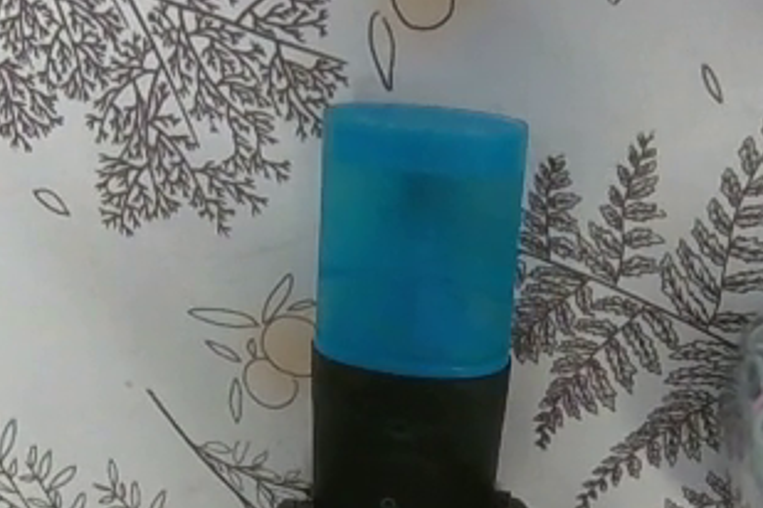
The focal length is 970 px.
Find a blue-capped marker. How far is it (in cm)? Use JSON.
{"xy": [421, 218], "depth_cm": 11.7}
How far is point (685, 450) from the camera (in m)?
0.146
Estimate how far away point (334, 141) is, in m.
0.119
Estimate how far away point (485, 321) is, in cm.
12.5
